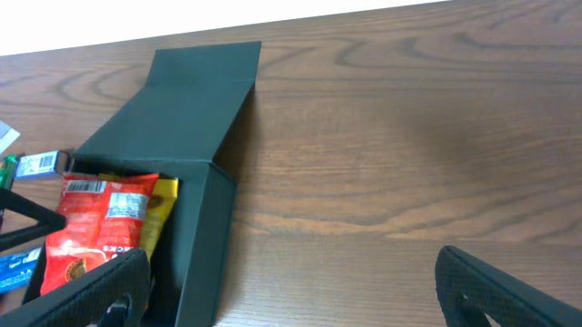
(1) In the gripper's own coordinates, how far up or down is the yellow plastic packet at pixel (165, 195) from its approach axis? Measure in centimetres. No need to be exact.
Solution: 14 centimetres down.
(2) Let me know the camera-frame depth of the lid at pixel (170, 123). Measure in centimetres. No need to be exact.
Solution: 40 centimetres.
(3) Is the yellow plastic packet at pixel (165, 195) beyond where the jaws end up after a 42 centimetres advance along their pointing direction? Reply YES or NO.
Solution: NO.
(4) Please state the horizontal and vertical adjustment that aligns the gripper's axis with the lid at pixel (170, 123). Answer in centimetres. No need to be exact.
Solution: 16 centimetres to the left / 5 centimetres down.
